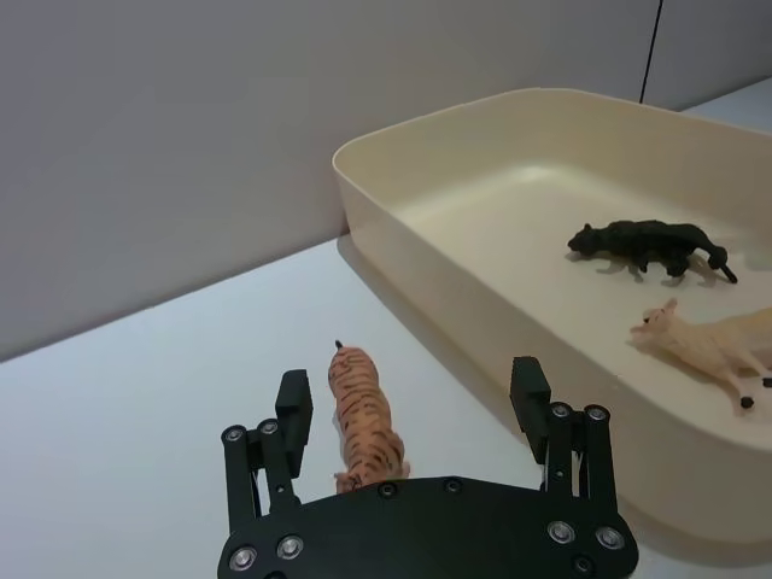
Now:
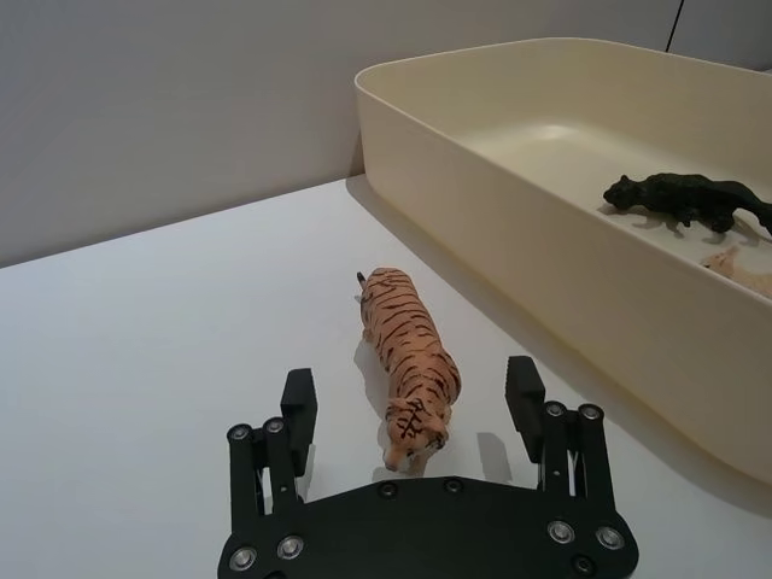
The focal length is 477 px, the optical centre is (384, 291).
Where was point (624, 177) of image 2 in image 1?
[587, 226]
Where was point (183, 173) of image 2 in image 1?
[189, 252]
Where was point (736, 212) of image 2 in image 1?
[695, 252]
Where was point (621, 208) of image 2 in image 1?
[587, 254]
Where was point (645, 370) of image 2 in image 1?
hidden
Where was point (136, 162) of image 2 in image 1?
[148, 249]
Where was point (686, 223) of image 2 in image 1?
[644, 269]
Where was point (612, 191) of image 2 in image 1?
[576, 239]
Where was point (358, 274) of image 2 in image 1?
[337, 341]
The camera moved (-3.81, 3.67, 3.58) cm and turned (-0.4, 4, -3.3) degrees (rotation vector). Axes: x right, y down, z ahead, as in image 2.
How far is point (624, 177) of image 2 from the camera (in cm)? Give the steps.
Same point in image 1: (587, 226)
Lens distortion: small
Corrected for the turn = (587, 226) rotated by (0.4, -4, 3.3) degrees = (552, 235)
Shift in x = 552 - 624 = -72 px
Pixels from centre = 552 - 384 = 168 px
Depth = (focal length * move right - pixels from centre * move ahead) / shift = (477 * (-3.81) - 168 * 3.58) / (-72) = (-1817.37 - 601.44) / (-72) = -2418.81 / (-72) = 33.6 cm
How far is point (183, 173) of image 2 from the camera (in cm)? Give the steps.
Same point in image 1: (189, 252)
Lens distortion: small
Corrected for the turn = (189, 252) rotated by (0.4, -4, 3.3) degrees = (152, 235)
Shift in y = 235 - 173 = 62 px
Pixels from centre = 235 - 291 = -56 px
Depth = (focal length * move down - pixels from centre * move ahead) / shift = (477 * 3.67 - (-56) * 3.58) / 62 = (1750.59 - (-200.48)) / 62 = 1951.07 / 62 = 31.5 cm
